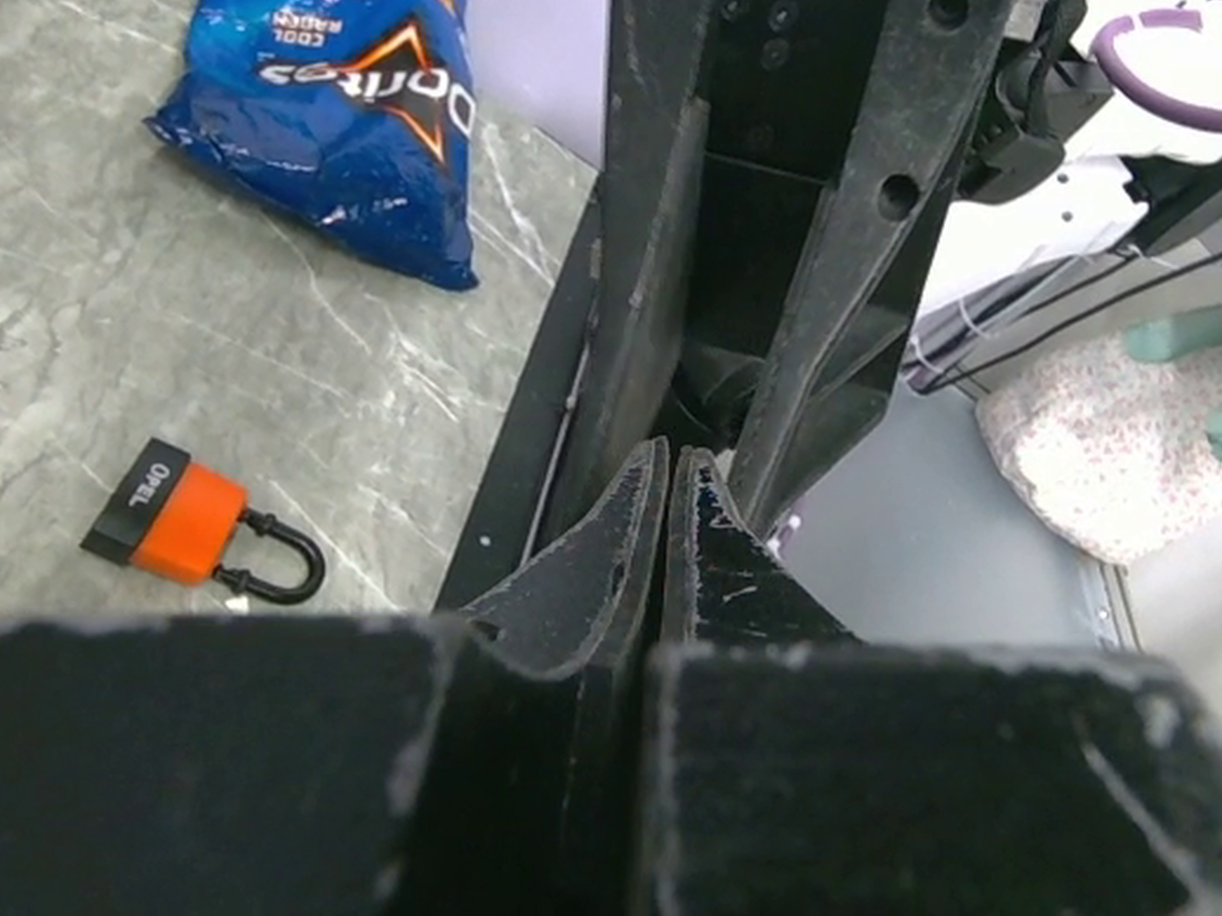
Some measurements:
would the orange-red padlock be more than 2 cm across
=> yes
how big is the orange-red padlock lengthwise
[cm]
=> 8.4 cm
